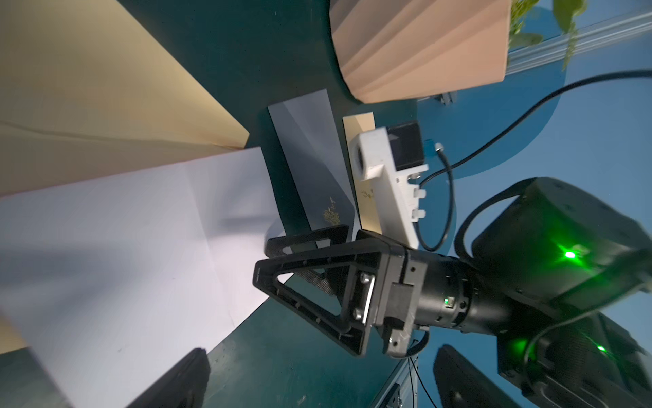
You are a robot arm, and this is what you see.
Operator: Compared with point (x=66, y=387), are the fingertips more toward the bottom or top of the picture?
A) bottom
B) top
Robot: B
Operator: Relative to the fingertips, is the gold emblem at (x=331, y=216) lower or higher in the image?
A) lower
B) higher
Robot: B
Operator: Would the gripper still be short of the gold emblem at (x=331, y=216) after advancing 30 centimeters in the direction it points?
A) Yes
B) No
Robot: B
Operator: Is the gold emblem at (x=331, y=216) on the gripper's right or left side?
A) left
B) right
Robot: B
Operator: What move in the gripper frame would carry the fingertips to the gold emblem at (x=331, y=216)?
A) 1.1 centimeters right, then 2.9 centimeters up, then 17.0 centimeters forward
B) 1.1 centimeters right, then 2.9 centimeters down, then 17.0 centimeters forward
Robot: B
